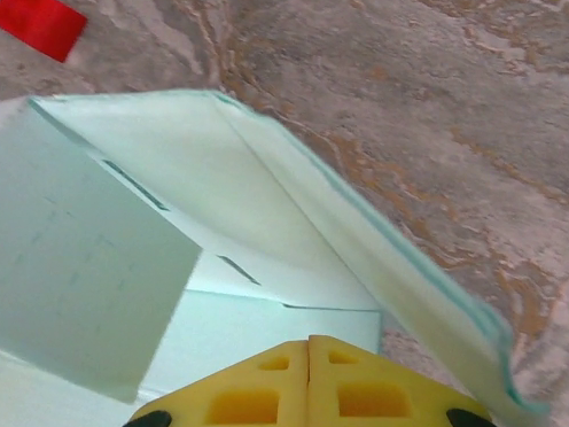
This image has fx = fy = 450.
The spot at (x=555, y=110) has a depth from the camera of eighteen centimetres.
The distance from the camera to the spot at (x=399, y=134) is twenty-one centimetres.
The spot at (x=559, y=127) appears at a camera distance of eighteen centimetres.
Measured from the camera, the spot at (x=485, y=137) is nineteen centimetres away.
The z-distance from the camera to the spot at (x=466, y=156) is twenty centimetres.
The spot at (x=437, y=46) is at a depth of twenty centimetres.
